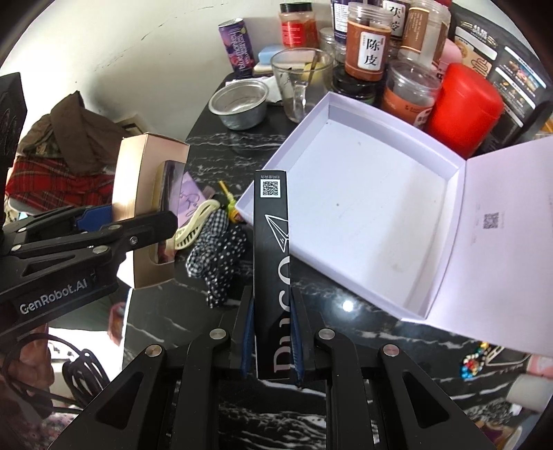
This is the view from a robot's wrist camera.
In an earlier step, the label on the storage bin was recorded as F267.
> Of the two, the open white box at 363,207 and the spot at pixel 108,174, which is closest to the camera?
The open white box at 363,207.
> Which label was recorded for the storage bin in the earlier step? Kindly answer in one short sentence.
The label recorded for the storage bin was F267.
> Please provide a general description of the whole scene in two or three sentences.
The photo looks down on a cluttered black, marble-patterned surface with jars, a metal strainer and a red container towards the top. A large white box stands open on the right, while a second robotic arm reaches in from the left beside a tan carton. The gripper's dark fingers extend upwards from the bottom edge, with a long black box between them.
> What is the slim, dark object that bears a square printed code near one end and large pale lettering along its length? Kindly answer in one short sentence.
It is a long, narrow black box.
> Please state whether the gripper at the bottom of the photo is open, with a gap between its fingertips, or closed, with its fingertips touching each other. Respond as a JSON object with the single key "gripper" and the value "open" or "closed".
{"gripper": "open"}
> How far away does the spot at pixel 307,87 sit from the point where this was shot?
8.8 inches.
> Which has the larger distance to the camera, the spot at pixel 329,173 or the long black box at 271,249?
The spot at pixel 329,173.
